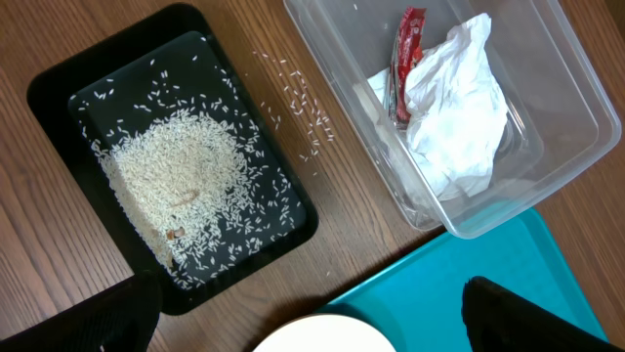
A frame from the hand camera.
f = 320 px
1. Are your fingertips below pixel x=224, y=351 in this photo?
no
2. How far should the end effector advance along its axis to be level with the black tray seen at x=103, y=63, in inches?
10.9
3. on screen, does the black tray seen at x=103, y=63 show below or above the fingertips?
above
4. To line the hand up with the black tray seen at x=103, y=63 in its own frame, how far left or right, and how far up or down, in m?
0.221 to the left, 0.035 up
